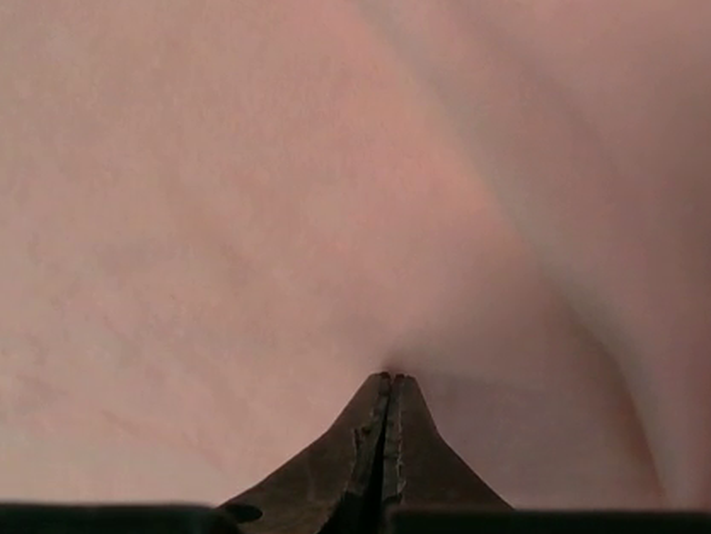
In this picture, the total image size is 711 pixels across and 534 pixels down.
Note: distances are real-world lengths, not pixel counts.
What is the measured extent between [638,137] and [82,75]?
0.106 meters

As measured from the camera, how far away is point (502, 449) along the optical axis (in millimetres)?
149

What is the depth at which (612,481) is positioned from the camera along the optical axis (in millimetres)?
148

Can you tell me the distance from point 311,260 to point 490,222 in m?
0.037

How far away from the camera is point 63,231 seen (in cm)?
14.8

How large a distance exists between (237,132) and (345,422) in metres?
0.060

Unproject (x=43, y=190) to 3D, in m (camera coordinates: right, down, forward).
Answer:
(-0.064, -0.016, 0.145)

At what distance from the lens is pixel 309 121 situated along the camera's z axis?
0.131 m

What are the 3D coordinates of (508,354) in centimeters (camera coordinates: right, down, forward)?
(3.3, 1.8, 13.9)

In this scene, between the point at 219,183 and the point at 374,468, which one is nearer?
the point at 374,468

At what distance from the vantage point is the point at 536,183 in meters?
0.127

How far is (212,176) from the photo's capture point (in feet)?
0.453

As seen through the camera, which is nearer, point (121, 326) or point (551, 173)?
point (551, 173)

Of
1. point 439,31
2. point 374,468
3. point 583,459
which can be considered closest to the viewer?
point 374,468

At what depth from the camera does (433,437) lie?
10.3 cm

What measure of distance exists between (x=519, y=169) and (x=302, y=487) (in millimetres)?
74

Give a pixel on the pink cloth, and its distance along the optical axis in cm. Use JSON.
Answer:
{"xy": [115, 157], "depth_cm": 14.0}

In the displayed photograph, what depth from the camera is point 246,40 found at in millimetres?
128
